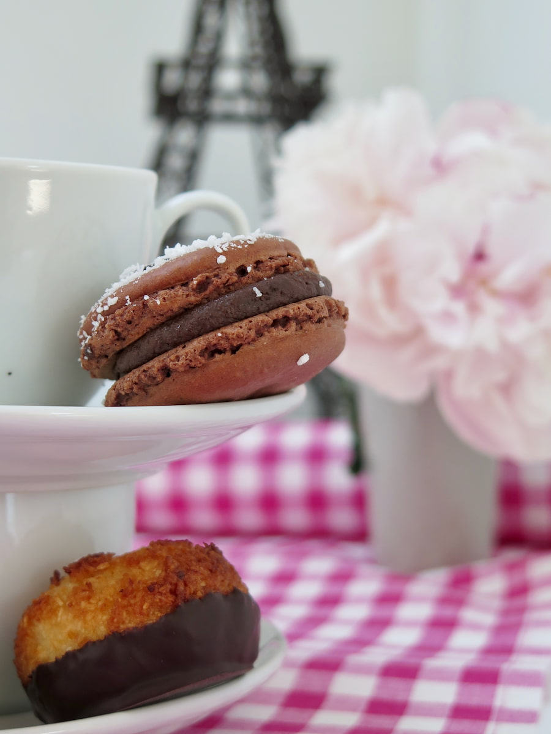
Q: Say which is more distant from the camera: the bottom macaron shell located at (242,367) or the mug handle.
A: mug handle
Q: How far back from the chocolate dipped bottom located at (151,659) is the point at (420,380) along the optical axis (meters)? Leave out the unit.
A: 0.154
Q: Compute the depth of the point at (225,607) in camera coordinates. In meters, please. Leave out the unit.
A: 0.233
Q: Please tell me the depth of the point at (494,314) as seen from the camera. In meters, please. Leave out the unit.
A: 0.356
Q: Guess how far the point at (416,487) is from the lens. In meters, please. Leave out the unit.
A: 0.411
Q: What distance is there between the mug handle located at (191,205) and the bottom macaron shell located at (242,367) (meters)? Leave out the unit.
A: 0.080
